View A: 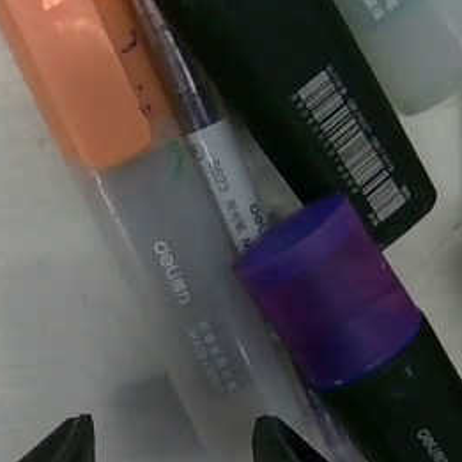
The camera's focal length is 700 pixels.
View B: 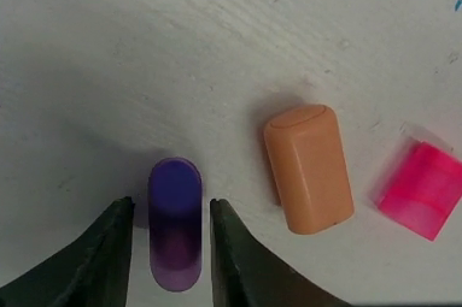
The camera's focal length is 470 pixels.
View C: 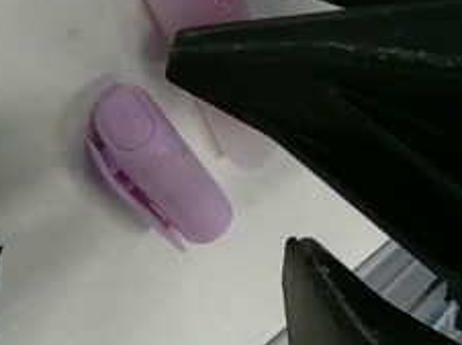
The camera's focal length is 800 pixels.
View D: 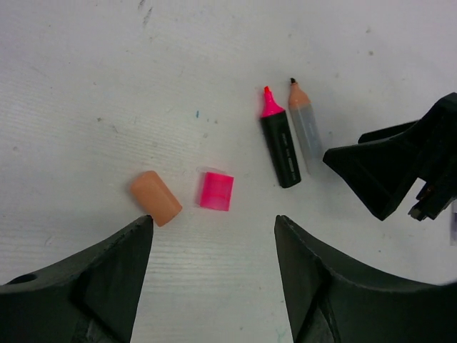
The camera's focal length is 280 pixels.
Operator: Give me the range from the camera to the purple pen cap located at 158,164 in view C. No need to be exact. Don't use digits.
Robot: Seventeen centimetres.
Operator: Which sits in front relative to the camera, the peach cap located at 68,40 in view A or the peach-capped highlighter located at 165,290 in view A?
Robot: The peach cap.
